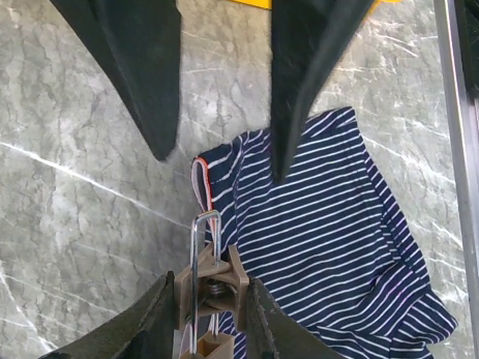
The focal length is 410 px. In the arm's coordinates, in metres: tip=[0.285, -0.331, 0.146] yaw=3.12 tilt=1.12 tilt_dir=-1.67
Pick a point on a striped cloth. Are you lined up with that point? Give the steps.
Striped cloth: pixel (324, 236)
Going straight down, the gripper lands at: (212, 287)
Gap right in the picture ~ 0.099 m
Gap up in the picture ~ 0.054 m
Picture right, in the arm's axes = (cos(yaw), sin(yaw)) = (cos(3.12), sin(3.12)) = (-1.000, 0.022)
Picture up, in the arm's axes = (-sin(yaw), cos(yaw)) = (-0.022, -1.000)
Move = gap right * picture right + gap up * picture up = 0.099 * (-1.000, 0.022) + 0.054 * (-0.022, -1.000) = (-0.100, -0.052) m
Goal = tip + move = (0.285, -0.331) + (-0.100, -0.052) = (0.185, -0.383) m
Distance to move = sqrt((-0.100)**2 + (-0.052)**2) = 0.113 m
Lined up (within 0.02 m)? 0.113 >= 0.02, so no
